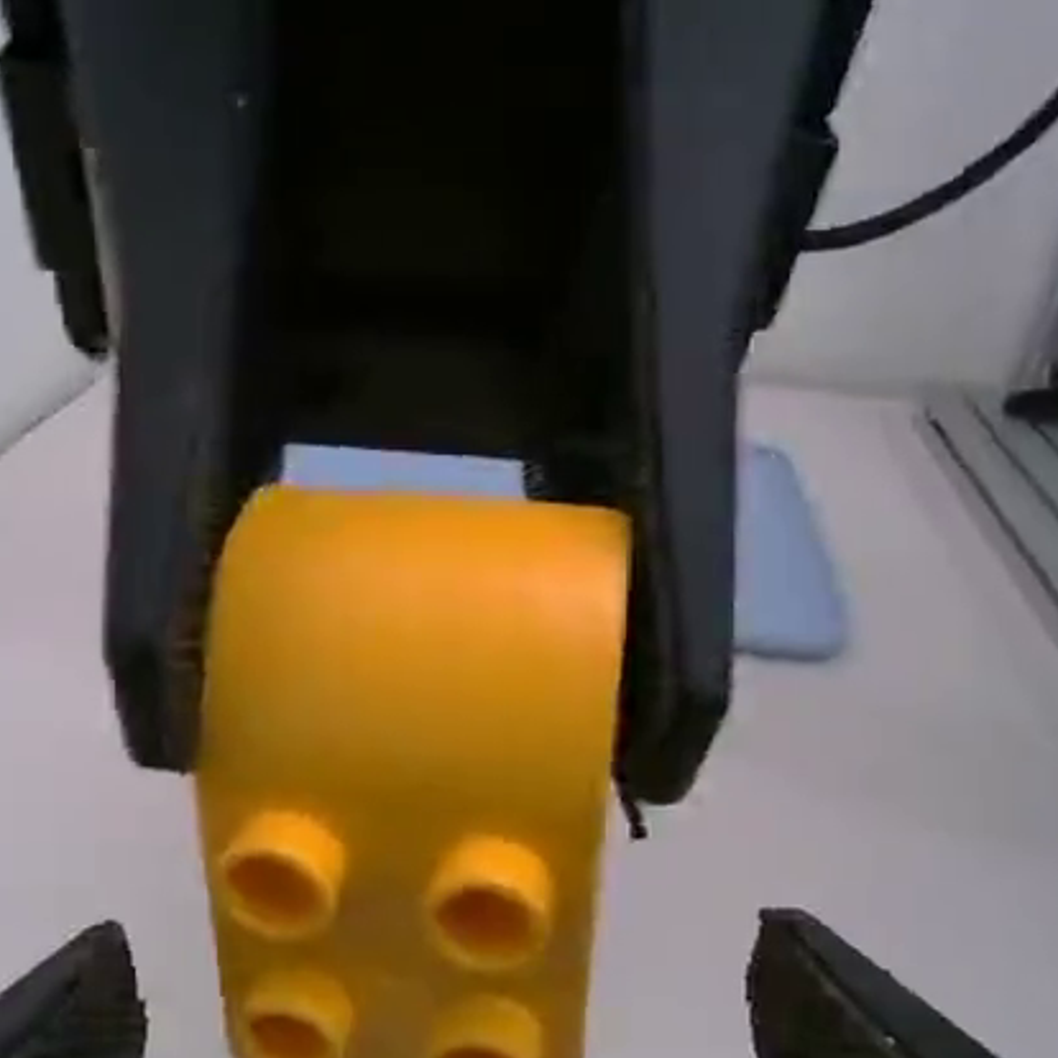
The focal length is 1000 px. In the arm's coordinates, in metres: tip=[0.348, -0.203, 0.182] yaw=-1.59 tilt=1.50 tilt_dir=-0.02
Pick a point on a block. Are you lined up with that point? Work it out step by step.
Block: pixel (415, 750)
Where the gripper would land if lowered straight down: (448, 969)
Gap right in the picture ≈ -0.003 m
Gap up in the picture ≈ -0.008 m, after correcting for the viewing angle (in raw pixels, the point is above the landing spot)
Picture right, in the arm's axes = (cos(yaw), sin(yaw)) = (cos(-1.59), sin(-1.59)) = (-0.019, -1.000)
Picture up, in the arm's axes = (-sin(yaw), cos(yaw)) = (1.000, -0.019)
Move = gap right × picture right + gap up × picture up = -0.003 × (-0.019, -1.000) + (-0.008) × (1.000, -0.019) = (-0.008, 0.003) m
Goal = tip + move = (0.348, -0.203) + (-0.008, 0.003) = (0.340, -0.200) m
Distance to move = √((-0.008)² + 0.003²) = 0.009 m
Lined up (within 0.02 m)? 0.009 < 0.02, so yes
